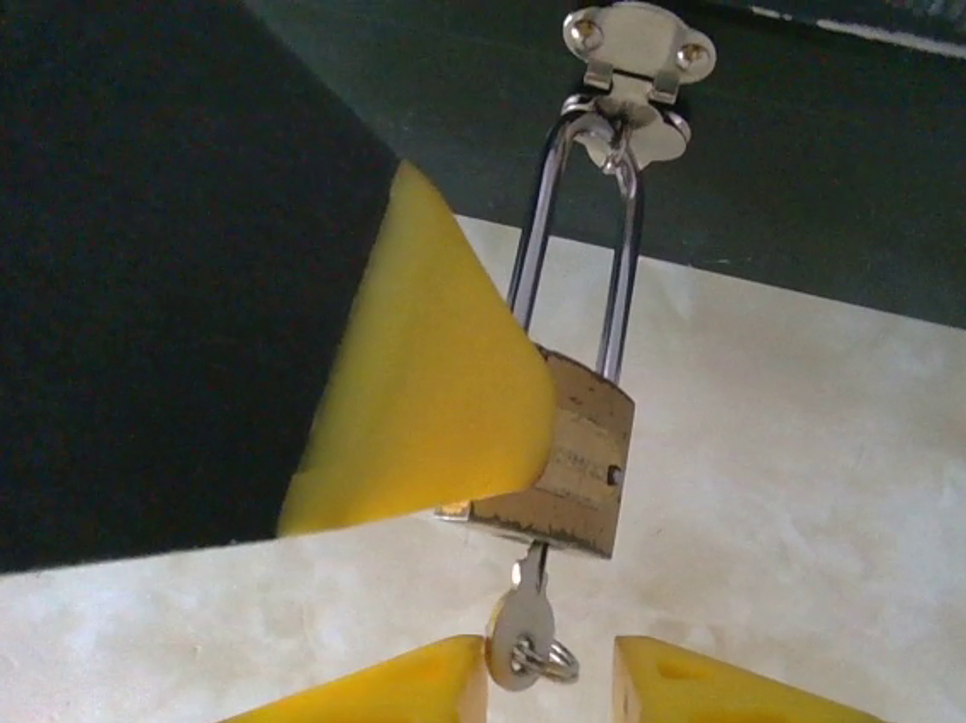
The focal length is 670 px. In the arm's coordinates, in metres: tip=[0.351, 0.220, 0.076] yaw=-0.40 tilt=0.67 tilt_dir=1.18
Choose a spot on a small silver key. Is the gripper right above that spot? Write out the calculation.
Small silver key: at (524, 652)
Going straight down, the gripper lands at: (551, 669)
Gap right in the image: about -0.003 m
Gap up in the image: about 0.003 m
Image right, in the arm's axes = (cos(yaw), sin(yaw)) = (cos(-0.40), sin(-0.40)) = (0.921, -0.389)
Image up, in the arm's axes = (-sin(yaw), cos(yaw)) = (0.389, 0.921)
Move = gap right * image right + gap up * image up = -0.003 * (0.921, -0.389) + 0.003 * (0.389, 0.921) = (-0.002, 0.004) m
Target = tip + move = (0.351, 0.220) + (-0.002, 0.004) = (0.349, 0.224) m
Distance to move = sqrt((-0.002)^2 + 0.004^2) = 0.004 m
Lined up (within 0.02 m)? 0.004 < 0.02, so yes
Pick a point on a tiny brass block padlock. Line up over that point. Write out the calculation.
Tiny brass block padlock: at (570, 507)
Going straight down, the gripper lands at: (551, 669)
Gap right in the image: about 0.002 m
Gap up in the image: about 0.023 m
Image right, in the arm's axes = (cos(yaw), sin(yaw)) = (cos(-0.40), sin(-0.40)) = (0.921, -0.389)
Image up, in the arm's axes = (-sin(yaw), cos(yaw)) = (0.389, 0.921)
Move = gap right * image right + gap up * image up = 0.002 * (0.921, -0.389) + 0.023 * (0.389, 0.921) = (0.011, 0.020) m
Target = tip + move = (0.351, 0.220) + (0.011, 0.020) = (0.362, 0.240) m
Distance to move = sqrt(0.011^2 + 0.020^2) = 0.023 m
Already lined up (within 0.02 m)? 0.023 >= 0.02, so no
